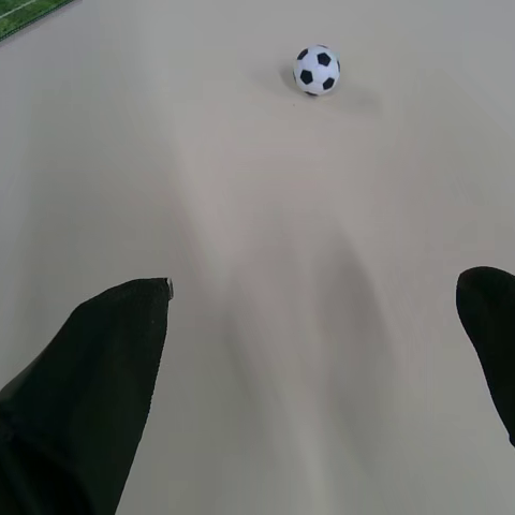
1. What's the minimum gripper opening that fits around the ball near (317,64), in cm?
It's about 2.1 cm across.
